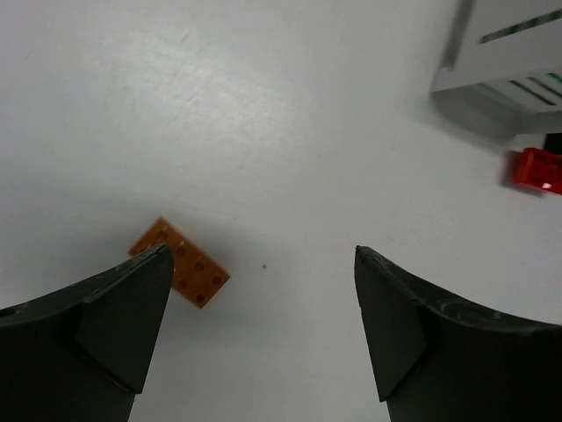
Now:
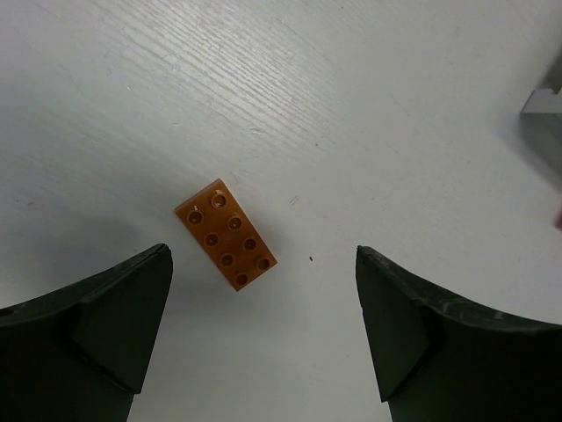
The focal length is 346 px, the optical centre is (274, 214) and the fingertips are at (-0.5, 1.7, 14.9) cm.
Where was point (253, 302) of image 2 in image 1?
[215, 316]
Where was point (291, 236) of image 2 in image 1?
[243, 248]
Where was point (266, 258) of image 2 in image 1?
[218, 275]
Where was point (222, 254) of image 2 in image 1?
[176, 280]
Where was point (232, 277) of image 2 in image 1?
[192, 297]
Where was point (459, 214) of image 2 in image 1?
[398, 195]
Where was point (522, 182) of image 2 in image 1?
[453, 152]
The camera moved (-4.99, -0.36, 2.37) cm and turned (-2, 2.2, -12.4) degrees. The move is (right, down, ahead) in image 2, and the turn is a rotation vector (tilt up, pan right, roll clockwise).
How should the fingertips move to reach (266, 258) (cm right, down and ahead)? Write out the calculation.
Match in image 1: (218, 275)
Lens distortion: small
Without the rotation = (218, 275) rotated by (2, -2.2, 12.4) degrees = (194, 248)
Parallax in x = 194 - 266 = -72 px
Pixels from centre = 194 - 274 = -80 px
Depth = (focal length * move right - pixels from centre * move ahead) / parallax = (346 * (-4.99) - (-80) * 2.37) / (-72) = (-1726.54 - (-189.6)) / (-72) = -1536.94 / (-72) = 21.3 cm
Right of the camera = (x - centre x) * depth / focal length = (266 - 274) * 21.3 / 346 = -0.5 cm
Down from the camera = (y - centre y) * depth / focal length = (258 - 214) * 21.3 / 346 = 2.7 cm
Offset = (right, down, depth) - fingertips = (-0.5, 2.7, 21.3) - (-0.5, 1.7, 14.9) = (0.0, 1.0, 6.4) cm
Is that point where the fingertips would close? no
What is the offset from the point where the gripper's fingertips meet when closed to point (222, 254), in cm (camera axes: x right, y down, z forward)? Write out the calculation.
Match in image 1: (176, 280)
Lens distortion: small
Without the rotation = (176, 280) rotated by (2, -2.2, 12.4) degrees = (151, 244)
Parallax in x = 151 - 222 = -71 px
Pixels from centre = 151 - 274 = -123 px
Depth = (focal length * move right - pixels from centre * move ahead) / parallax = (346 * (-4.99) - (-123) * 2.37) / (-71) = (-1726.54 - (-291.51)) / (-71) = -1435.03 / (-71) = 20.2 cm
Right of the camera = (x - centre x) * depth / focal length = (222 - 274) * 20.2 / 346 = -3.0 cm
Down from the camera = (y - centre y) * depth / focal length = (254 - 214) * 20.2 / 346 = 2.3 cm
Offset = (right, down, depth) - fingertips = (-3.0, 2.3, 20.2) - (-0.5, 1.7, 14.9) = (-2.5, 0.6, 5.3) cm
Is that point where the fingertips would close? no
